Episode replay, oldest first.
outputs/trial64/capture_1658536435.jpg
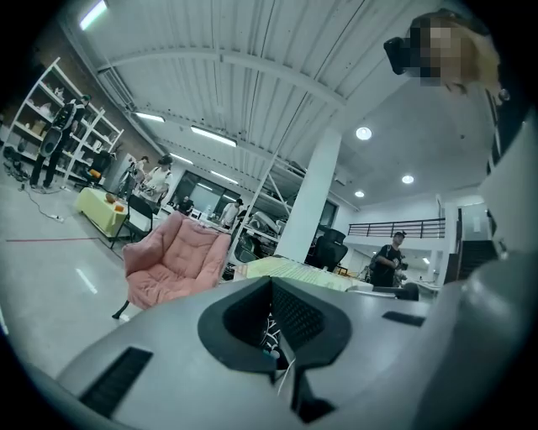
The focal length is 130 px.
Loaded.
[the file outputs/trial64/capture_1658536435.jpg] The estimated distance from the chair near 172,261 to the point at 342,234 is 2.01m.
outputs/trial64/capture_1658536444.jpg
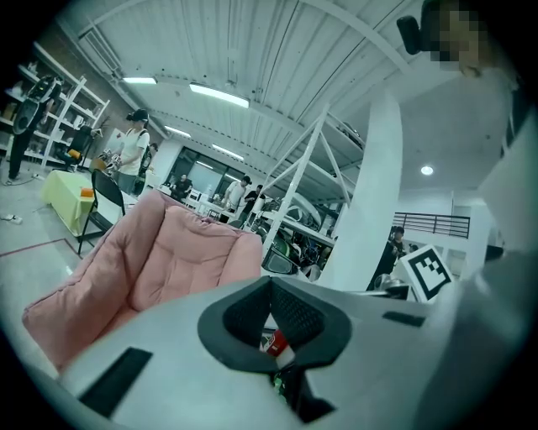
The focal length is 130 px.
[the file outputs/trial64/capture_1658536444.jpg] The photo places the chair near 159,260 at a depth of 0.44m.
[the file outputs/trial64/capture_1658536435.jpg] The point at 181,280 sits 0.81m from the camera.
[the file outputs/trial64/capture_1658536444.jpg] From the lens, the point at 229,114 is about 2.67m away.
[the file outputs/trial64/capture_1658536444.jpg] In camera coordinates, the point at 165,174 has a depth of 4.43m.
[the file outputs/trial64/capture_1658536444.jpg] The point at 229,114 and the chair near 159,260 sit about 3.58m from each other.
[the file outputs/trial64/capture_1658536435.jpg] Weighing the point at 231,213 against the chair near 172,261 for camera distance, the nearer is the chair near 172,261.
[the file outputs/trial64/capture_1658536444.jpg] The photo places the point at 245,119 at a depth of 2.67m.
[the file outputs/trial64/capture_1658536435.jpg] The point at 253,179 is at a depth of 5.06m.
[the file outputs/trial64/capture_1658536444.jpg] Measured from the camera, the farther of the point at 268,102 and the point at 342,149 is the point at 268,102.
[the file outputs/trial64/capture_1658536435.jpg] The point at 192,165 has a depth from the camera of 5.23m.
